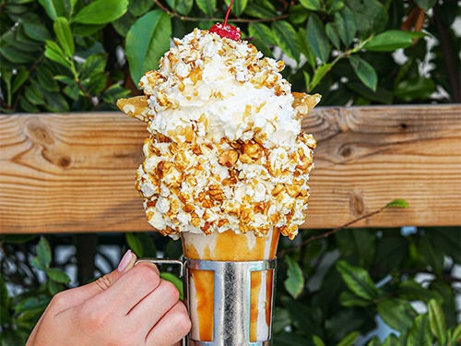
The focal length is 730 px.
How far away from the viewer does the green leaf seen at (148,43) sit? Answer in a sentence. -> The green leaf seen at (148,43) lies at roughly 746 millimeters from the camera.
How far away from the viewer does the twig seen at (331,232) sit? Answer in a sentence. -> The twig seen at (331,232) lies at roughly 796 millimeters from the camera.
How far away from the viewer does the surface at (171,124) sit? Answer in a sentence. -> The surface at (171,124) lies at roughly 590 millimeters from the camera.
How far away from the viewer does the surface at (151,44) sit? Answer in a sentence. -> The surface at (151,44) lies at roughly 749 millimeters from the camera.
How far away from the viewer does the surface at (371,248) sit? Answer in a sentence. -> The surface at (371,248) lies at roughly 929 millimeters from the camera.
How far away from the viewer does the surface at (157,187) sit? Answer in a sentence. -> The surface at (157,187) lies at roughly 598 millimeters from the camera.
